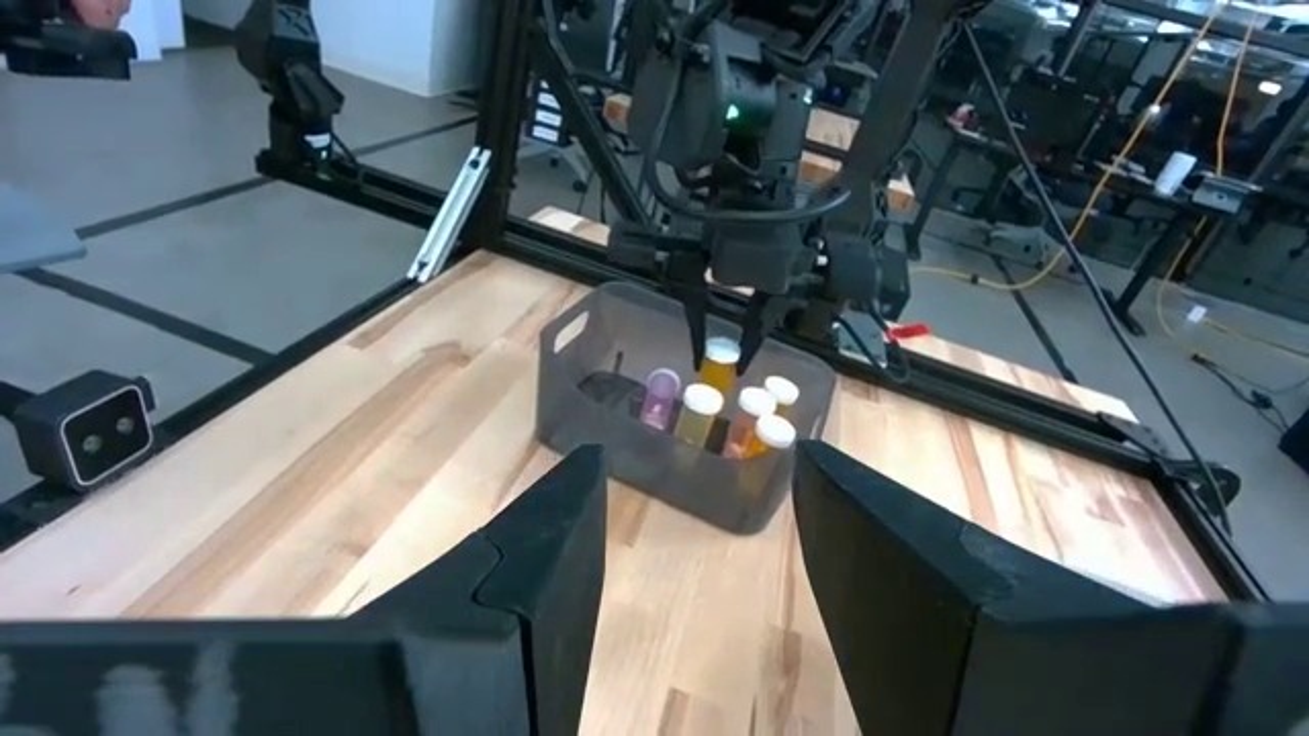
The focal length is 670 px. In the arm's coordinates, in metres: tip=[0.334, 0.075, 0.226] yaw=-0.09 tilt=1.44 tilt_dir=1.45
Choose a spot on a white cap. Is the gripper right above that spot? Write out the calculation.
White cap: at (774, 430)
Going straight down, the gripper lands: below the image
Offset right in the image ~ 0.108 m
Offset up in the image ~ 0.274 m
Image right, in the arm's axes = (cos(yaw), sin(yaw)) = (cos(-0.09), sin(-0.09)) = (0.996, -0.090)
Image up, in the arm's axes = (-sin(yaw), cos(yaw)) = (0.090, 0.996)
Move = offset right * image right + offset up * image up = 0.108 * (0.996, -0.090) + 0.274 * (0.090, 0.996) = (0.132, 0.263) m
Goal = tip + move = (0.334, 0.075) + (0.132, 0.263) = (0.466, 0.338) m
Length of the move = sqrt(0.132**2 + 0.263**2) = 0.294 m
Lined up (within 0.02 m)? 0.294 >= 0.02, so no
